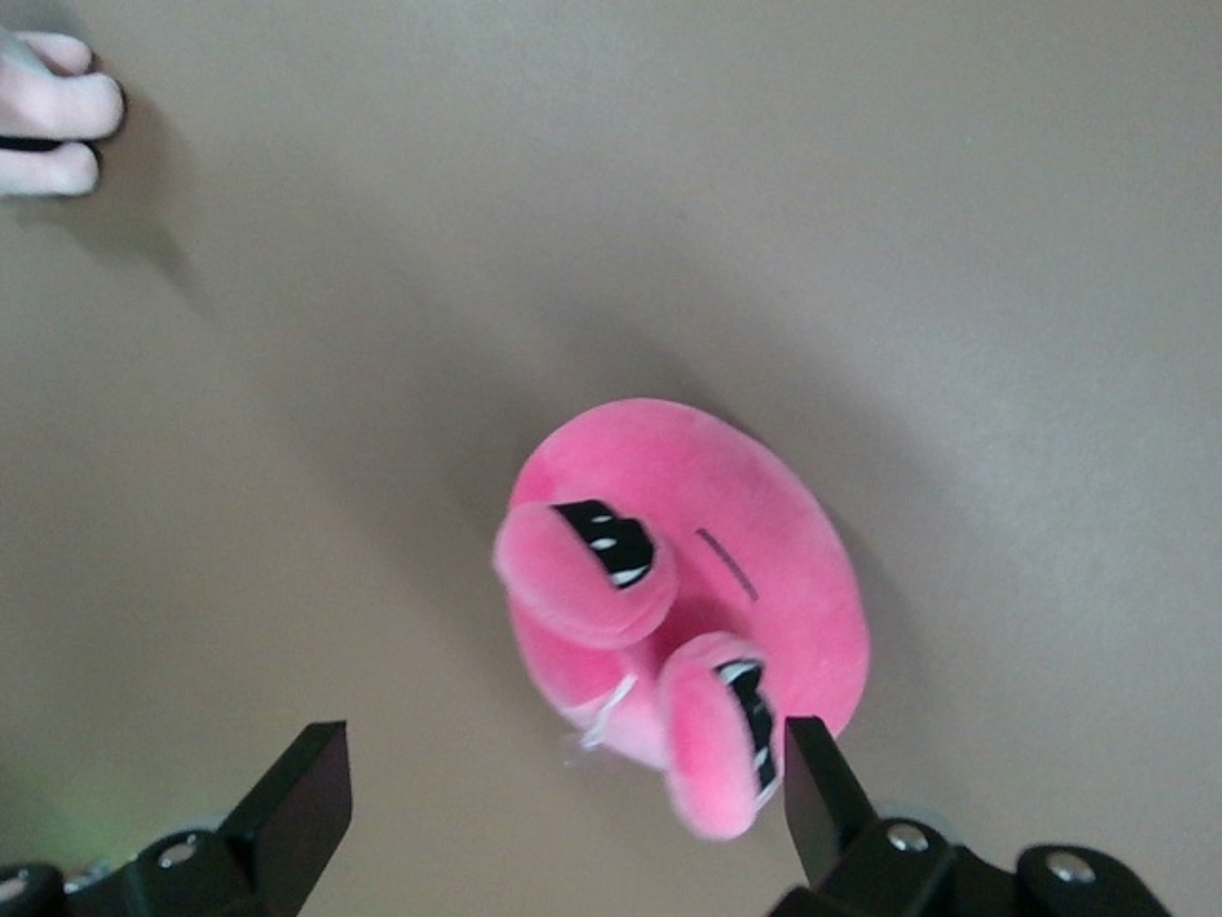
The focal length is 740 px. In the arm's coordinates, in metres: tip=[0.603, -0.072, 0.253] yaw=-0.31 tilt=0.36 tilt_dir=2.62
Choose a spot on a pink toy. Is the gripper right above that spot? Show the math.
Pink toy: pixel (676, 574)
Going straight down, the gripper lands at: (689, 614)
Gap right in the picture ≈ -0.006 m
Gap up in the picture ≈ 0.014 m
Picture right, in the arm's axes = (cos(yaw), sin(yaw)) = (cos(-0.31), sin(-0.31)) = (0.952, -0.305)
Picture up, in the arm's axes = (-sin(yaw), cos(yaw)) = (0.305, 0.952)
Move = gap right × picture right + gap up × picture up = -0.006 × (0.952, -0.305) + 0.014 × (0.305, 0.952) = (-0.001, 0.015) m
Goal = tip + move = (0.603, -0.072) + (-0.001, 0.015) = (0.602, -0.057) m
Distance to move = √((-0.001)² + 0.015²) = 0.015 m
Lined up (within 0.02 m)? 0.015 < 0.02, so yes
